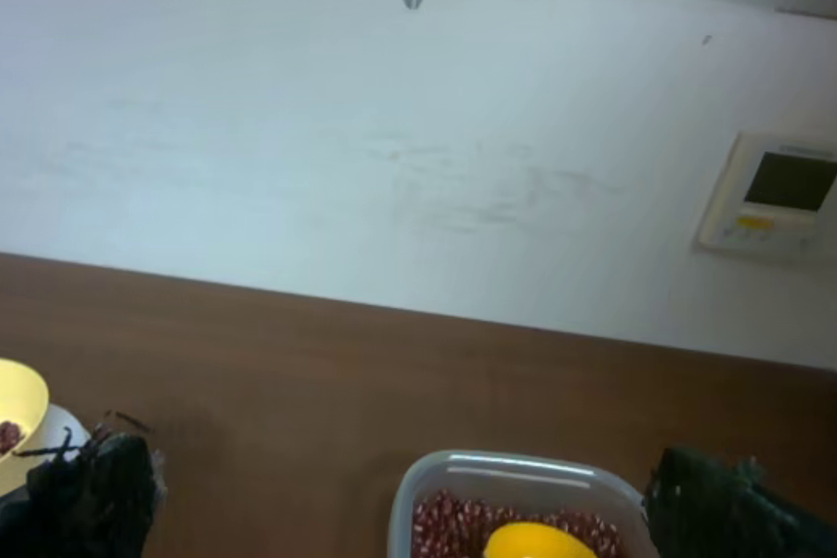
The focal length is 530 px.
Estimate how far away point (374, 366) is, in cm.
53.1
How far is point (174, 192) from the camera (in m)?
0.580
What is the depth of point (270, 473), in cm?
39.7
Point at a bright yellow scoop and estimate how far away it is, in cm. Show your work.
Position in the image: (526, 542)
Edges: (487, 543), (581, 543)
Size in pixels = 581 - 487 = 94 px
Real size ≈ 5.7 cm
Depth = focal length * real size / size in pixels = 530 * 5.7 / 94 = 32.1 cm
